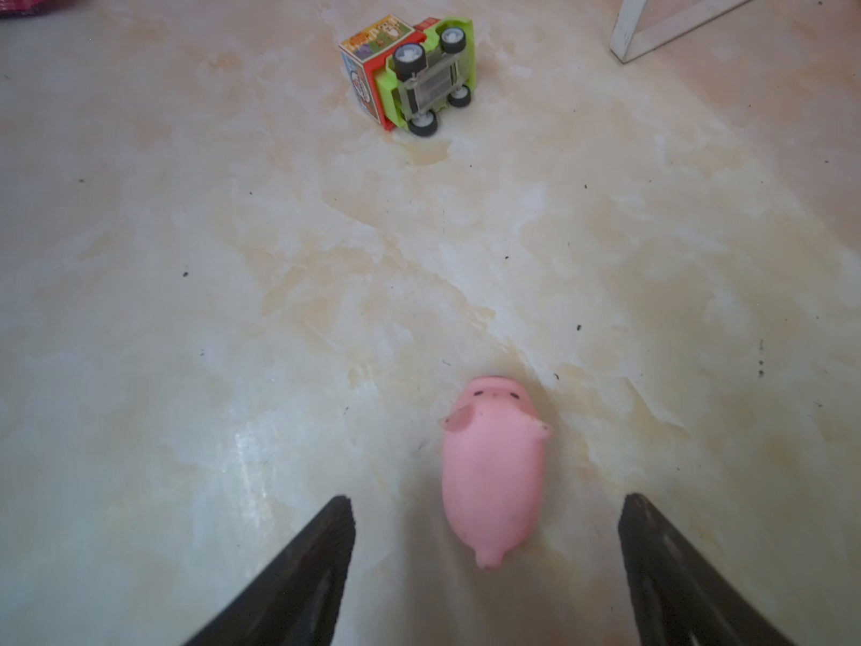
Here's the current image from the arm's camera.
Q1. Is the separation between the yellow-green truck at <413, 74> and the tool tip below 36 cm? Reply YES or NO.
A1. YES.

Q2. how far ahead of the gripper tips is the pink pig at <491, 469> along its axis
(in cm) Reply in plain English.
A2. In the pointing direction, the distance still to close between the jaws and the pink pig at <491, 469> is 0.9 cm.

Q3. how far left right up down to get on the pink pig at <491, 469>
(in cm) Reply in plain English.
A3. The end effector points straight at the pink pig at <491, 469> after shifting 0.2 cm to the right and 0.7 cm up.

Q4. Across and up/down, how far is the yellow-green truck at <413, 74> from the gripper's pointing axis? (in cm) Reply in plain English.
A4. The sideways and vertical offset from the gripper's axis to the yellow-green truck at <413, 74> is 3.0 cm to the left and 10.3 cm up.

